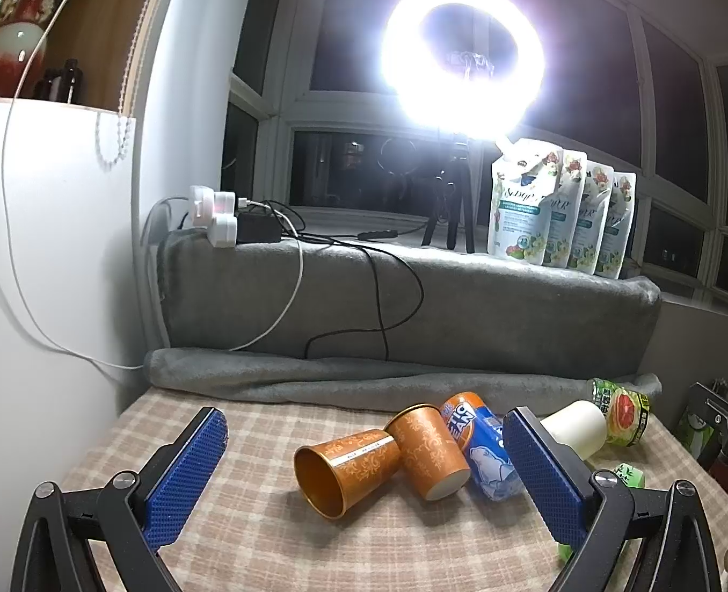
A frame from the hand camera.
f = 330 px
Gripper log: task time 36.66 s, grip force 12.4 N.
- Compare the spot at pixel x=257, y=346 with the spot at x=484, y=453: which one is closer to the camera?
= spot at x=484, y=453
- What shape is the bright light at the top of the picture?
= It is shaped like a ring.
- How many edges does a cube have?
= 12 edges
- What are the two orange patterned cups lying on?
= A checked cloth
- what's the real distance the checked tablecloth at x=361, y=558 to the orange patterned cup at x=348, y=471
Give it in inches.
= 2.9
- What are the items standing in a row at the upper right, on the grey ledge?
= They are white pouches with green and floral printing.
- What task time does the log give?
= 36.66 s
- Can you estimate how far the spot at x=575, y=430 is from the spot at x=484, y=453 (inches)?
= 4.2
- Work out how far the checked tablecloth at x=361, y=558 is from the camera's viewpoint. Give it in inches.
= 7.6
